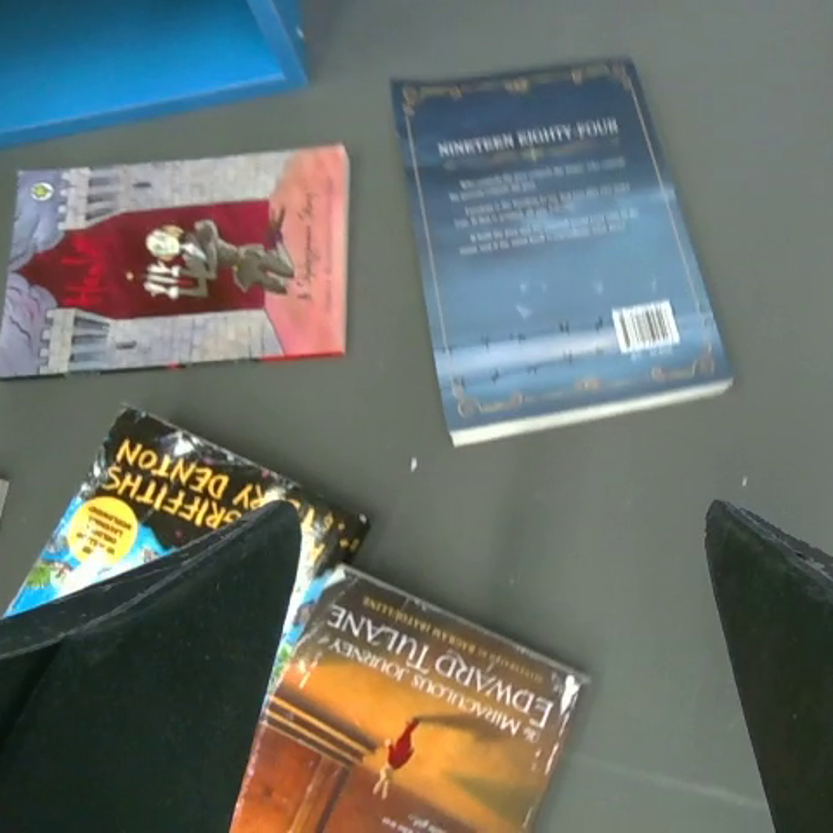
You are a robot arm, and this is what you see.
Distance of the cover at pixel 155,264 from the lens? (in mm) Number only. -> 388
